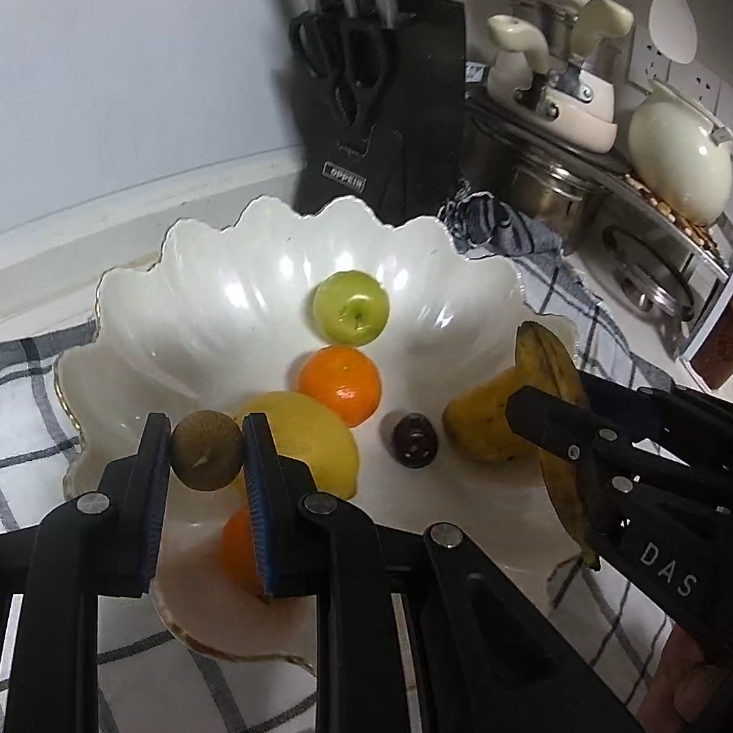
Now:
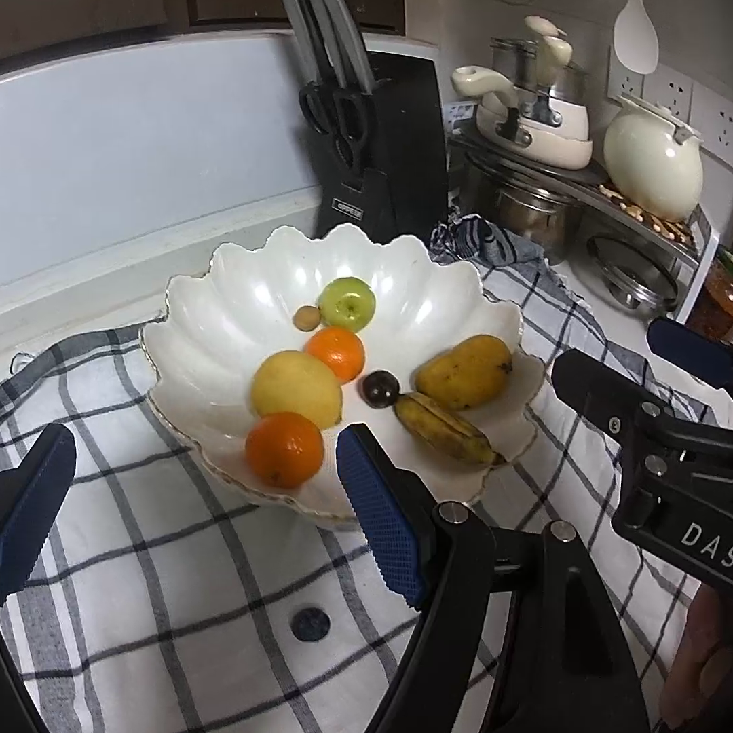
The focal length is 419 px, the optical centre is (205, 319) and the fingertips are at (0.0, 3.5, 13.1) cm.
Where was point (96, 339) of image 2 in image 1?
[9, 353]
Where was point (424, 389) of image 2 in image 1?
[458, 435]
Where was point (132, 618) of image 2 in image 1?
out of view
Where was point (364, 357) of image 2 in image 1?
[381, 391]
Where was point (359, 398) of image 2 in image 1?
[389, 457]
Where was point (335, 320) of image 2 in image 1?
[337, 333]
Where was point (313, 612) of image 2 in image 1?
out of view
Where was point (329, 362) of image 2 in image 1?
[335, 401]
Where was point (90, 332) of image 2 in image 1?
[2, 342]
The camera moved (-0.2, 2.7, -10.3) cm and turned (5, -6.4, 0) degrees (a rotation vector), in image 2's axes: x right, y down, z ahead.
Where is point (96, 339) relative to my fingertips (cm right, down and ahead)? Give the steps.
Same point in image 1: (9, 353)
Lens distortion: large, but it mostly cancels out here
With the camera's turn undone = (9, 353) rotated by (-5, 6.4, 0) degrees = (62, 388)
Parallax in y = 388 - 339 = 49 px
Pixels from centre = 388 - 319 = 69 px
Depth = (focal length * move down - pixels from centre * move ahead) / parallax = (419 * 2.7 - 69 * (-10.3)) / 49 = (1131.3 - (-710.7)) / 49 = 1842 / 49 = 37.6 cm
Right of the camera ≈ -10.1 cm
Down from the camera ≈ 1.9 cm
Offset = (right, down, depth) - fingertips = (-10.1, 1.9, 37.6) - (0.0, 3.5, 13.1) = (-10.1, -1.6, 24.5) cm
Would the fingertips close on that exact spot? no
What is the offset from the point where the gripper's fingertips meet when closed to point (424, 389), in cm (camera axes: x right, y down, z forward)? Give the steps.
Same point in image 1: (458, 435)
Lens distortion: too large to triangulate
Estimated depth ≈ 27.3 cm
Right of the camera ≈ 16.0 cm
Down from the camera ≈ 5.1 cm
Offset = (right, down, depth) - fingertips = (16.0, 5.1, 27.3) - (0.0, 3.5, 13.1) = (16.0, 1.6, 14.2) cm
Would the fingertips close on that exact spot? no
